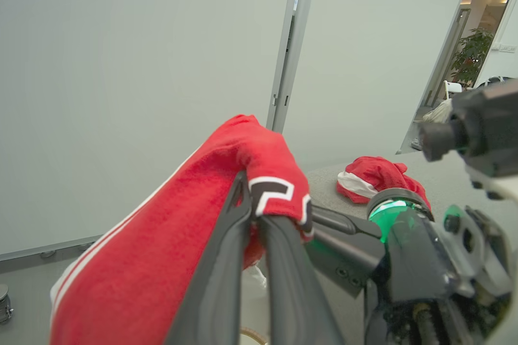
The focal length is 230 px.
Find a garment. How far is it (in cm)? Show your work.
Location: (371, 174)
Edge pixels: (338, 177), (420, 184)
Span in pixels = √((420 − 338)² + (184 − 177)²) = 82 px
Actual span ≈ 17.2 cm
Distance = focal length × actual span ÷ span in pixels = 230 × 17.2 ÷ 82 = 48.2 cm
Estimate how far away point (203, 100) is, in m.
0.690
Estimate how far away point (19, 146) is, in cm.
53.2
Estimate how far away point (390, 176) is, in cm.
46.7
